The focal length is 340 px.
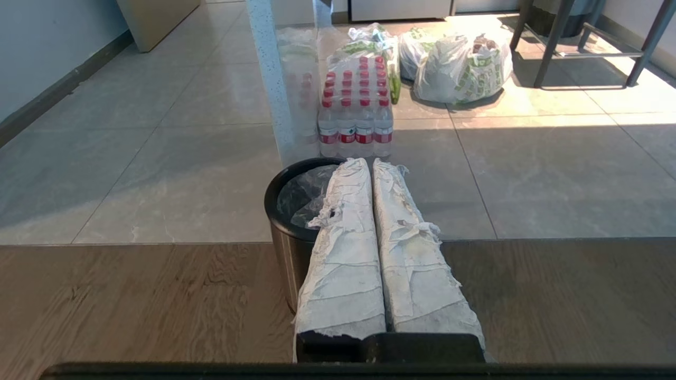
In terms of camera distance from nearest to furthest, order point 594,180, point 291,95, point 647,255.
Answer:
point 291,95, point 647,255, point 594,180

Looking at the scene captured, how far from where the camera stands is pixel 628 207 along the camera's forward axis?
101.2 centimetres

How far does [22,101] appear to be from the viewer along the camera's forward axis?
4.928ft

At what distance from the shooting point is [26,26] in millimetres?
1522

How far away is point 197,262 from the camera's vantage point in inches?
36.66

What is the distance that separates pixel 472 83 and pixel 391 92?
0.34 meters

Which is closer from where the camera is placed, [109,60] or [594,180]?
[594,180]

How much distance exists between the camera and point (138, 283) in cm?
89.1

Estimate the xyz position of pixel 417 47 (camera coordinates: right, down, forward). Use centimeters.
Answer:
(36.4, -67.3, 158.2)

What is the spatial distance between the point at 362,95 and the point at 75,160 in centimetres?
112.6

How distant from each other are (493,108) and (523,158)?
34.0cm

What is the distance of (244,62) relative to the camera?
6.224 ft

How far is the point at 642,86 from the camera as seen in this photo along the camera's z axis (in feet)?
5.04

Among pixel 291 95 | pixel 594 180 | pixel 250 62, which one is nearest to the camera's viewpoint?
pixel 291 95

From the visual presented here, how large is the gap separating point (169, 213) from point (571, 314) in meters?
1.13

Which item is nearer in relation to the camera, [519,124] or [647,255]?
[647,255]

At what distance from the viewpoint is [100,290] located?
881mm

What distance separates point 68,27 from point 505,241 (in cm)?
225.3

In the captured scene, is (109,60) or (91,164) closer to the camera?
(91,164)

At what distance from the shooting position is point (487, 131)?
4.306 feet

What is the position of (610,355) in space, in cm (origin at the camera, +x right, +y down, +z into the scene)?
(57.4, 34.8, 71.4)

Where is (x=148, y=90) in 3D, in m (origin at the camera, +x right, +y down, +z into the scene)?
(-0.963, -0.509, 1.705)

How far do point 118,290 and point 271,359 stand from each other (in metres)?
0.46
